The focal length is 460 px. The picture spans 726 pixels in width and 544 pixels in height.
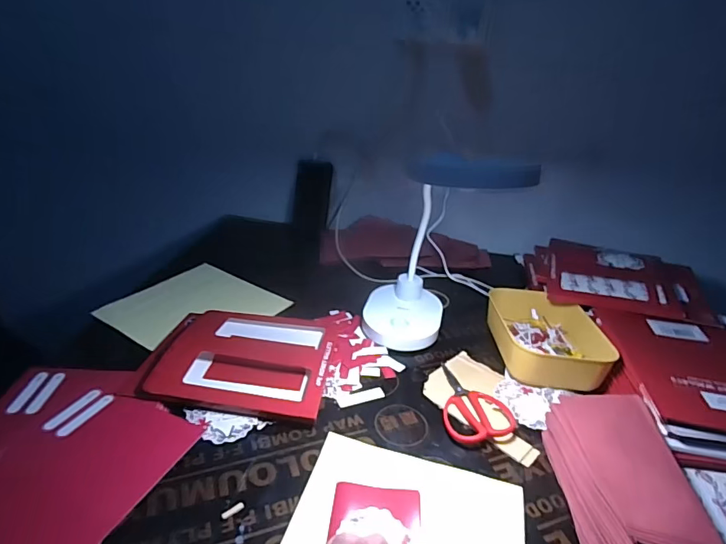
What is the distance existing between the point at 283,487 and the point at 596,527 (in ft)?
0.96

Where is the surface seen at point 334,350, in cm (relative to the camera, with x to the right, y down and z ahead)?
(-3.9, 11.1, 64.4)

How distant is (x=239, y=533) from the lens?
1.353ft

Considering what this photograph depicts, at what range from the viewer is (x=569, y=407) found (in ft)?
1.67

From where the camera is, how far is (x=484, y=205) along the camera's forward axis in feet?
3.17

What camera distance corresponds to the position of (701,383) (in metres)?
0.54

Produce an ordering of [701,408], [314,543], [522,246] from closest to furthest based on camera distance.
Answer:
1. [314,543]
2. [701,408]
3. [522,246]

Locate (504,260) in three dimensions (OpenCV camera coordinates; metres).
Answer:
(0.315, -0.025, 1.013)

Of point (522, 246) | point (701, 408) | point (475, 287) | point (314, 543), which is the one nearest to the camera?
point (314, 543)

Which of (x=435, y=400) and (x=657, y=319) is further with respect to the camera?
(x=657, y=319)

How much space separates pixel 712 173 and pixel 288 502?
795 mm

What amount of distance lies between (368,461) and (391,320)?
0.24 m

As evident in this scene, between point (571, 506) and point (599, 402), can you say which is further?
point (599, 402)

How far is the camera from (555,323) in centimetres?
72.7

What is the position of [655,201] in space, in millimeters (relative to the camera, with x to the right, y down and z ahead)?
(520, -125, 807)

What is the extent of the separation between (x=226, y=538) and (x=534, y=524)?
11.40 inches

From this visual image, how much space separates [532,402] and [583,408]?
75 mm

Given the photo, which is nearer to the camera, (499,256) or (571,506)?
(571,506)

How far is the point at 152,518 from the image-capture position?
416 mm

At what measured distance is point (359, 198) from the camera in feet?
3.28

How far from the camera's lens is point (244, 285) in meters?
0.79

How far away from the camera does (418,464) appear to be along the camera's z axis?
1.600 feet

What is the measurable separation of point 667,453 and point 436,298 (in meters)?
0.38
